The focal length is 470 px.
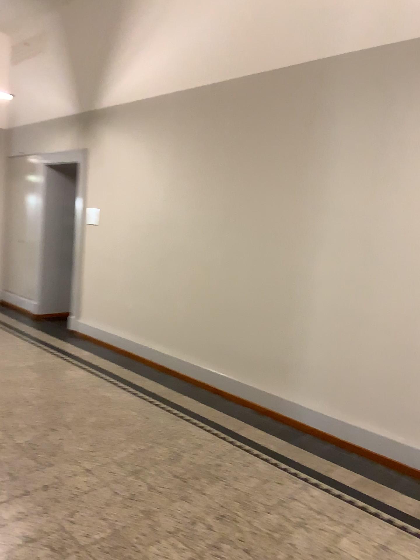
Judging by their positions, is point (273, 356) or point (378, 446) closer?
point (378, 446)

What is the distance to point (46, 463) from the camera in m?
2.98

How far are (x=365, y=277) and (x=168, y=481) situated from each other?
79.0 inches

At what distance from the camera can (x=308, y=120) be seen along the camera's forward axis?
152 inches

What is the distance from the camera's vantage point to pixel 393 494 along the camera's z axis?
2.93 meters

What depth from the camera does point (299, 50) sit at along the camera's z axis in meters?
3.92

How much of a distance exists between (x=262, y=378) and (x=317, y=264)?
1.18m

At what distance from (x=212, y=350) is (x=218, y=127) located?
2.23 metres

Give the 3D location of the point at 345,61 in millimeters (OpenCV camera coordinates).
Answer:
(1065, -1659, 3631)

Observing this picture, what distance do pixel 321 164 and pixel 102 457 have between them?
9.03ft

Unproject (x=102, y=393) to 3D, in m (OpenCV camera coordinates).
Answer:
(-0.97, 1.09, 4.22)

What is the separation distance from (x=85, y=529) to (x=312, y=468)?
1564 mm

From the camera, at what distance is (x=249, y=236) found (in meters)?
4.34

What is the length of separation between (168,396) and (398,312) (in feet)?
7.14

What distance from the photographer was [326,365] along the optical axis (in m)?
3.77

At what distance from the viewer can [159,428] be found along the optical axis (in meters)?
3.61

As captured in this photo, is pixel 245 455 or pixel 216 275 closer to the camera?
pixel 245 455

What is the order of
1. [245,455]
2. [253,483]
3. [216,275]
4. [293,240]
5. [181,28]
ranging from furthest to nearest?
1. [181,28]
2. [216,275]
3. [293,240]
4. [245,455]
5. [253,483]

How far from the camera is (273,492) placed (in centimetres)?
287

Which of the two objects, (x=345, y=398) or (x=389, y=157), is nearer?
(x=389, y=157)

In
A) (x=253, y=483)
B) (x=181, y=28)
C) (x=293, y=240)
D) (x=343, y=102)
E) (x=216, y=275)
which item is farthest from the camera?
(x=181, y=28)

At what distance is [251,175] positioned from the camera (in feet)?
14.2

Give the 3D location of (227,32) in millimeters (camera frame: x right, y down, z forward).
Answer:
(177, -2331, 4500)
